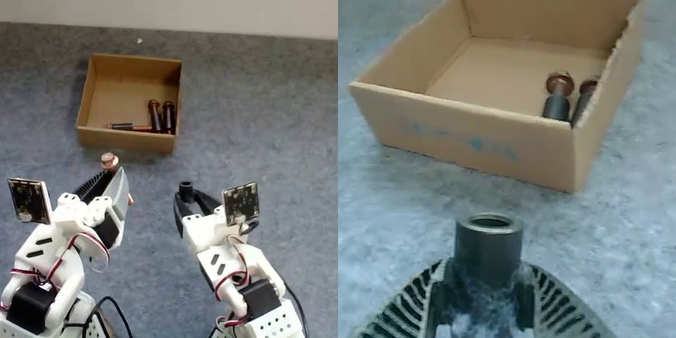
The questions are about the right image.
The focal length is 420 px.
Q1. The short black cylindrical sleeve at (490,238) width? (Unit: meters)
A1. 0.017 meters

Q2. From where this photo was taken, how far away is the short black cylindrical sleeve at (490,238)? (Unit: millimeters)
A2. 106 millimeters

